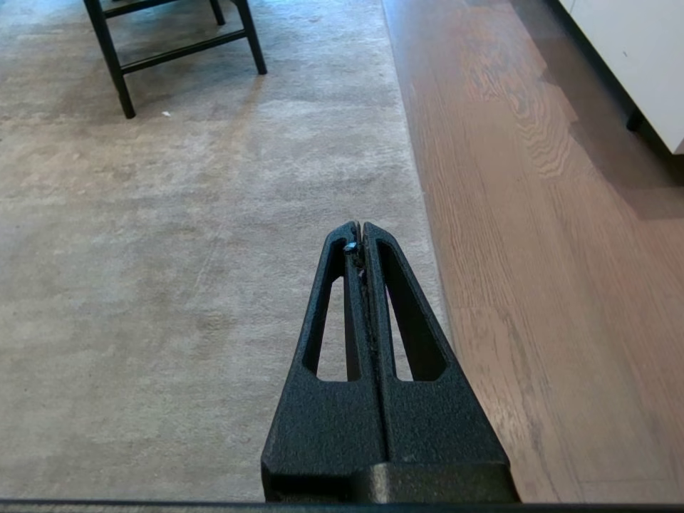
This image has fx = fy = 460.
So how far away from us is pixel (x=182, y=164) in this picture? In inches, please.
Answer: 44.0
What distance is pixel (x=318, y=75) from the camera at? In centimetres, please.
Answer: 134.2
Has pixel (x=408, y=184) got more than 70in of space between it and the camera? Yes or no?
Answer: No
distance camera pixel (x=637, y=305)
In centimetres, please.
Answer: 84.6
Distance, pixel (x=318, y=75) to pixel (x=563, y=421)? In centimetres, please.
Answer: 108.3
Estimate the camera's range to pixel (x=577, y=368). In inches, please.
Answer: 30.6
